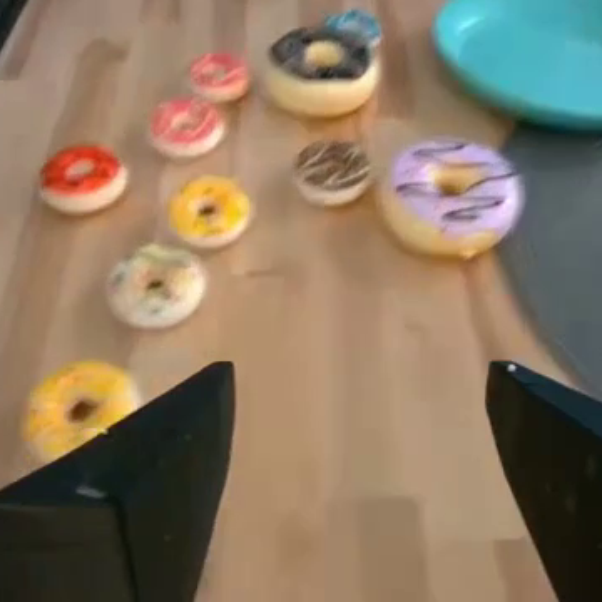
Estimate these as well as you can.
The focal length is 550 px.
the red-striped donut near (81,169) width (real): 4.4 centimetres.
d(the red-striped donut near (81,169), the yellow sprinkled donut near (211,209)): 8.1 centimetres.
